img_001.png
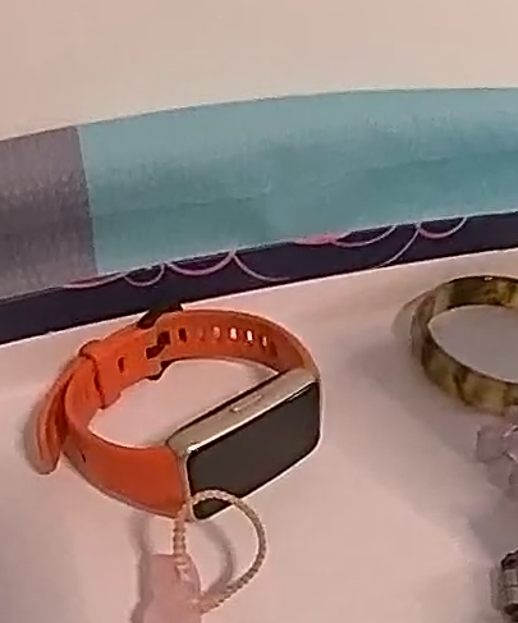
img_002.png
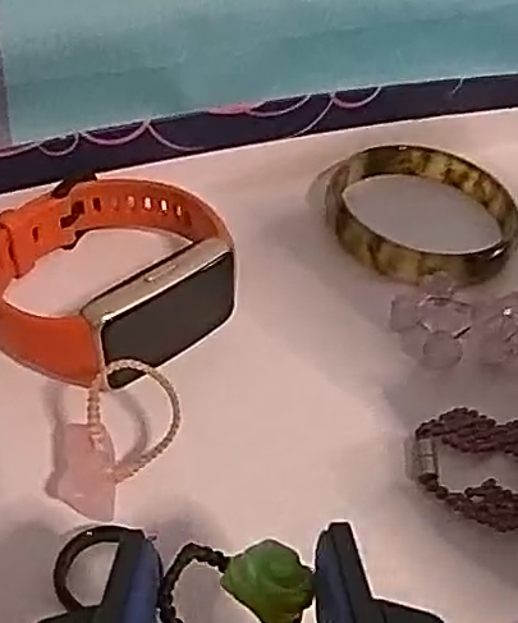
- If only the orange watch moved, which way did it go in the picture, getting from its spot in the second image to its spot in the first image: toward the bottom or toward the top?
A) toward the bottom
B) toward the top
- A
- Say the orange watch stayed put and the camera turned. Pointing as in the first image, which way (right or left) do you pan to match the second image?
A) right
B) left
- A
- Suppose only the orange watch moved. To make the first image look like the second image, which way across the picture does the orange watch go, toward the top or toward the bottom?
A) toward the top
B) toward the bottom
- A
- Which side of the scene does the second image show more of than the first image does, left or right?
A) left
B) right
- B
